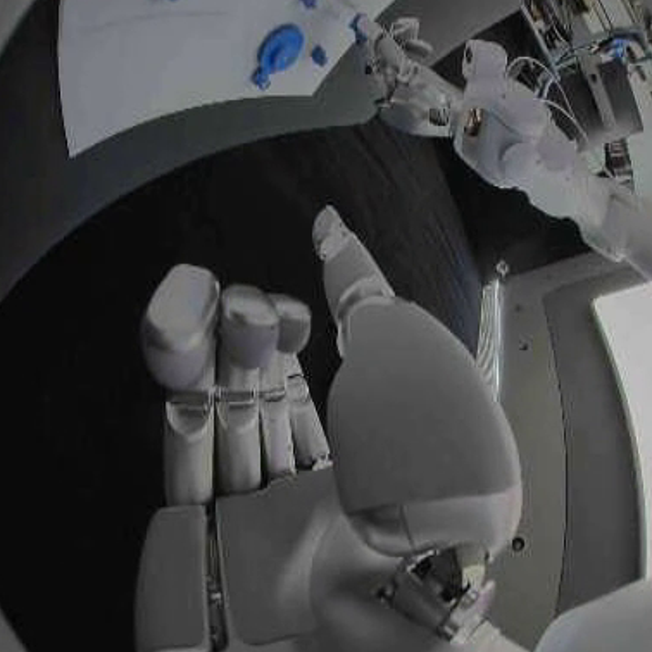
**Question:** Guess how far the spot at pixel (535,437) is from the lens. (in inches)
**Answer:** I'd say 43.7 inches.

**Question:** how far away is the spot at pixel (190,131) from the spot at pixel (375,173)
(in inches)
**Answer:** approx 49.7 inches

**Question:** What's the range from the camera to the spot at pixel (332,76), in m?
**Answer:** 0.336 metres, roughly.

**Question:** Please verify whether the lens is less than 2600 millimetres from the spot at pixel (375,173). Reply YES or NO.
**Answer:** YES

